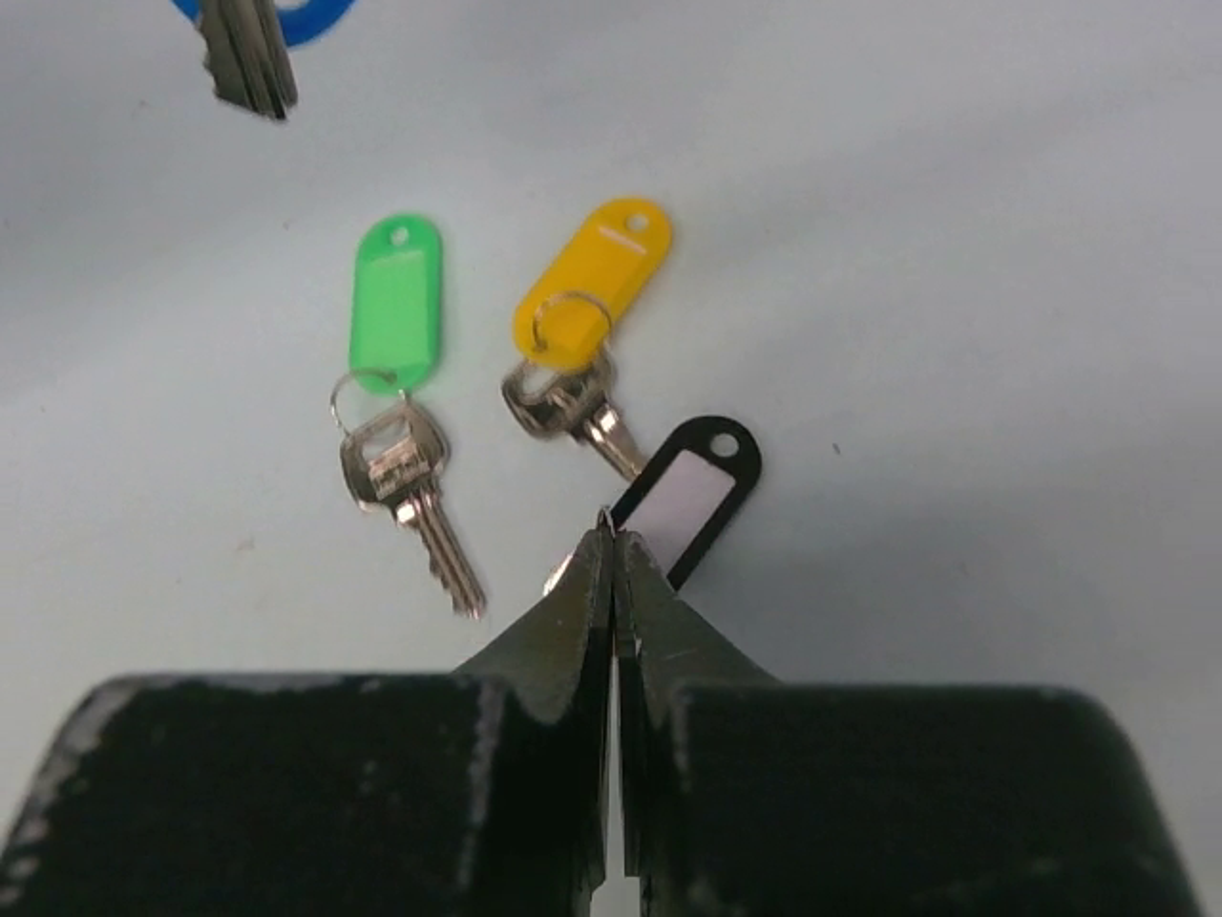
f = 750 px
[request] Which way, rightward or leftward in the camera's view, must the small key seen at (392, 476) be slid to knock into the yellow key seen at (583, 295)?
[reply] rightward
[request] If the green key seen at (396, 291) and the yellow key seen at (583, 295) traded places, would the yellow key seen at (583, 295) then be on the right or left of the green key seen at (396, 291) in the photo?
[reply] left
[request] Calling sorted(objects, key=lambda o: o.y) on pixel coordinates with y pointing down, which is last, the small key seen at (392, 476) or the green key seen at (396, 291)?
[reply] the small key
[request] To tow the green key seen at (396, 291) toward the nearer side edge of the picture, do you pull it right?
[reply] no
